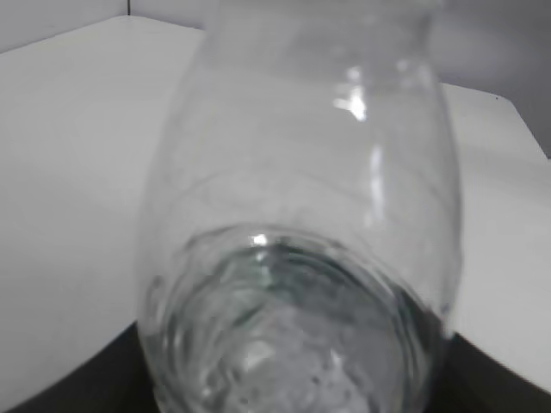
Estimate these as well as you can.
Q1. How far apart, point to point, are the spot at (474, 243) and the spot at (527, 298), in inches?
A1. Just about 2.0 inches.

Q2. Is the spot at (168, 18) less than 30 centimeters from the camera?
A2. No.

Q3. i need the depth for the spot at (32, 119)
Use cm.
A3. 35.6 centimeters or so.

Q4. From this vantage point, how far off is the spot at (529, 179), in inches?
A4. Around 15.8 inches.

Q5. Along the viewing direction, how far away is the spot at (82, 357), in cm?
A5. Maybe 19.0 centimeters.

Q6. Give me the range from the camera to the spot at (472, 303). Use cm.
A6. Its depth is about 25.4 centimeters.

